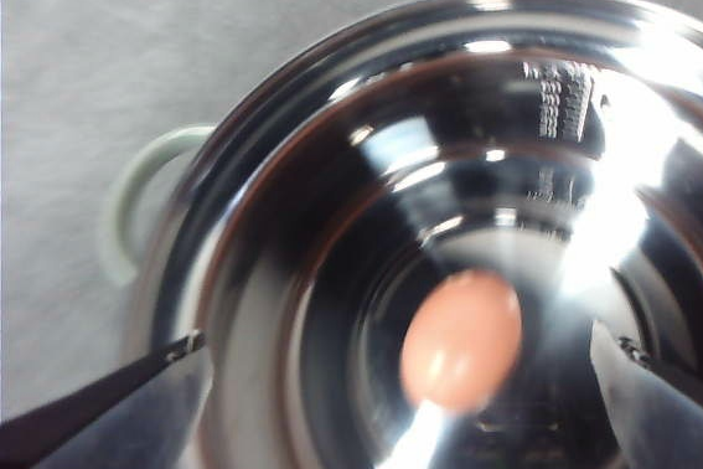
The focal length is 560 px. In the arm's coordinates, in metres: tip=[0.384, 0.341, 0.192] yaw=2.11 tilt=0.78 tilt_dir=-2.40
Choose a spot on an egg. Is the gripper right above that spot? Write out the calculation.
Egg: at (461, 338)
Spot straight below the gripper: (447, 392)
Offset right in the picture ≈ 0.008 m
Offset up in the picture ≈ 0.019 m
Picture right, in the arm's axes = (cos(yaw), sin(yaw)) = (cos(2.11), sin(2.11)) = (-0.513, 0.858)
Picture up, in the arm's axes = (-sin(yaw), cos(yaw)) = (-0.858, -0.513)
Move = offset right × picture right + offset up × picture up = 0.008 × (-0.513, 0.858) + 0.019 × (-0.858, -0.513) = (-0.020, -0.003) m
Goal = tip + move = (0.384, 0.341) + (-0.020, -0.003) = (0.364, 0.338) m
Distance to move = √((-0.020)² + (-0.003)²) = 0.02022 m
Lined up (within 0.02 m)? 0.02022 ≥ 0.02, so no
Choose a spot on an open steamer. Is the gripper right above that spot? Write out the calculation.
Open steamer: at (409, 254)
Spot straight below the gripper: (447, 392)
Offset right in the picture ≈ -0.021 m
Offset up in the picture ≈ 0.068 m
Picture right, in the arm's axes = (cos(yaw), sin(yaw)) = (cos(2.11), sin(2.11)) = (-0.513, 0.858)
Picture up, in the arm's axes = (-sin(yaw), cos(yaw)) = (-0.858, -0.513)
Move = offset right × picture right + offset up × picture up = -0.021 × (-0.513, 0.858) + 0.068 × (-0.858, -0.513) = (-0.048, -0.053) m
Goal = tip + move = (0.384, 0.341) + (-0.048, -0.053) = (0.336, 0.288) m
Distance to move = √((-0.048)² + (-0.053)²) = 0.072 m
Lined up (within 0.02 m)? 0.072 ≥ 0.02, so no
